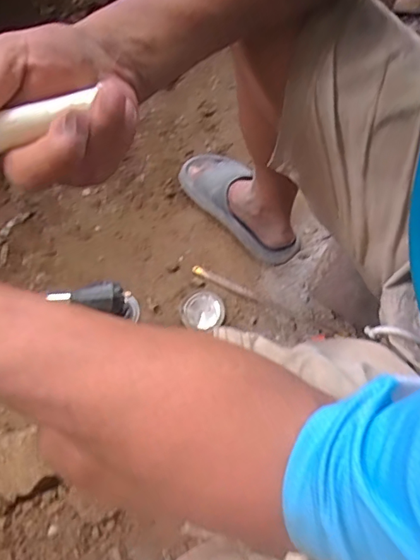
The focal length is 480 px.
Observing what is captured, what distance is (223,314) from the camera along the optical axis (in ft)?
2.756

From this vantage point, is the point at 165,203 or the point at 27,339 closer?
the point at 27,339

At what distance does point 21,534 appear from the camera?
69.0 cm

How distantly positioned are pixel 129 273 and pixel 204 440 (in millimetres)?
682

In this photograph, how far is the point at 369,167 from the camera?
0.460 meters

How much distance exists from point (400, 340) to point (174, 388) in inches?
11.08

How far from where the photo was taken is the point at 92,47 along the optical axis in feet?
1.005

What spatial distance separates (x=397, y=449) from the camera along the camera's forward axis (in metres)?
0.187

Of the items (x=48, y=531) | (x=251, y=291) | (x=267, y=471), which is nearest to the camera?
(x=267, y=471)

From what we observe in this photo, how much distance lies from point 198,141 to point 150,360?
33.55 inches

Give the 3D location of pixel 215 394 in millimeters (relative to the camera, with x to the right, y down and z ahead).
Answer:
(3, 58, 240)

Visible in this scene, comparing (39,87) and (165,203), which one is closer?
(39,87)

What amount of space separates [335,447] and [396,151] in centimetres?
32.8

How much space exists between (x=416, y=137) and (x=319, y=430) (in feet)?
1.063

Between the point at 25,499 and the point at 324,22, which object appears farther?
the point at 25,499

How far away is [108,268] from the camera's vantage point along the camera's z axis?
89.5 cm

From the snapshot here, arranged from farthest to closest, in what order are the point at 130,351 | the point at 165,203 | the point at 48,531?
the point at 165,203 → the point at 48,531 → the point at 130,351

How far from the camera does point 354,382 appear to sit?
362 millimetres

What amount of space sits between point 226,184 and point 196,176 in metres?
0.090

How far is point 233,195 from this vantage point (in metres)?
0.852

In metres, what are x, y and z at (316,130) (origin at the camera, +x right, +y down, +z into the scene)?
(0.103, -0.144, 0.459)

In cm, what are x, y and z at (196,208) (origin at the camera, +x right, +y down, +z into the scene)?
(-2.7, -13.9, 93.8)

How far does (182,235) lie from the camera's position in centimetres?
90.8
